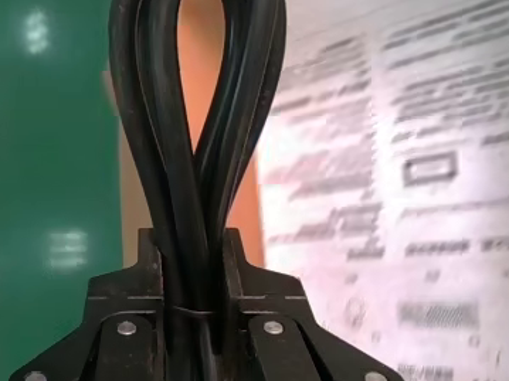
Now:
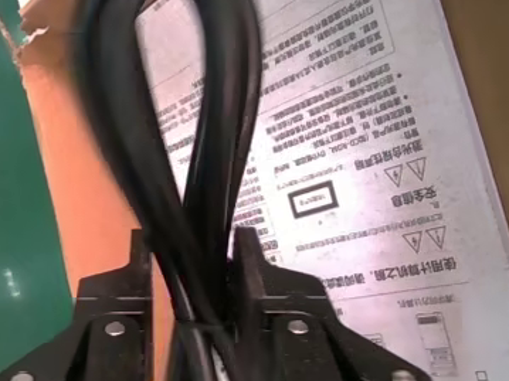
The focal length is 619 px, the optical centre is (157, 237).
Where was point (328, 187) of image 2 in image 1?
[449, 158]
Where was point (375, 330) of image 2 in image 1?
[471, 298]
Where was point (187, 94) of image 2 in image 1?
[314, 57]
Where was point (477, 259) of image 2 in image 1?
out of view
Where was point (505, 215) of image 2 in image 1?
out of view
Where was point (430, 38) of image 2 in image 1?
out of view
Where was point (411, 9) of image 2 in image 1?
out of view
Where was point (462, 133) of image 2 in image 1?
out of view
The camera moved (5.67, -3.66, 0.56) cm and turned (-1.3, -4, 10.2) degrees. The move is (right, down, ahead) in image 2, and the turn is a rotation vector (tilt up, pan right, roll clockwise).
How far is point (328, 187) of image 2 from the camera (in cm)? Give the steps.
In image 1: (449, 158)
Lens distortion: small
With the camera's turn undone = (449, 158) rotated by (1.3, 4, -10.2) degrees = (484, 84)
Disparity in x = 484 - 328 = 156 px
Pixels from centre = 484 - 157 = 327 px
Depth = (focal length * move right - pixels from centre * move ahead) / disparity = (619 * 5.67 - 327 * 0.56) / 156 = (3509.73 - 183.12) / 156 = 3326.61 / 156 = 21.3 cm
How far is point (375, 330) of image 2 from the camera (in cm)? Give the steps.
In image 1: (471, 298)
Lens distortion: small
With the camera's turn undone = (471, 298) rotated by (1.3, 4, -10.2) degrees = (532, 223)
Disparity in x = 532 - 375 = 157 px
Pixels from centre = 532 - 157 = 375 px
Depth = (focal length * move right - pixels from centre * move ahead) / disparity = (619 * 5.67 - 375 * 0.56) / 157 = (3509.73 - 210) / 157 = 3299.73 / 157 = 21.0 cm
